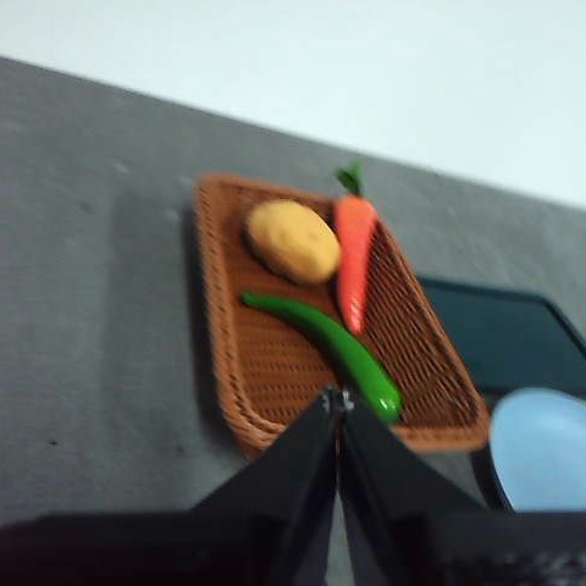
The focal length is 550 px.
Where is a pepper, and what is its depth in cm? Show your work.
Location: (329, 343)
Endpoints: (269, 294), (401, 405)
Size in pixels = sqrt((401 - 269)**2 + (405 - 294)**2) = 172 px
Actual size ~ 14.1 cm
Distance = focal length * actual size / size in pixels = 550 * 14.1 / 172 = 45.1 cm
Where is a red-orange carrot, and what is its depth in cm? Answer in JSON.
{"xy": [353, 256], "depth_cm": 49.8}
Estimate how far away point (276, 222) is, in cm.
47.3
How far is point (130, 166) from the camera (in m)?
0.56
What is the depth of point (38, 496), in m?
0.29
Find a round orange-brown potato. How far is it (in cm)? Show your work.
Location: (293, 239)
Endpoints: (254, 205), (331, 276)
Size in pixels = sqrt((331 - 254)**2 + (276 - 205)**2) = 105 px
Actual size ~ 9.3 cm
Distance = focal length * actual size / size in pixels = 550 * 9.3 / 105 = 48.7 cm
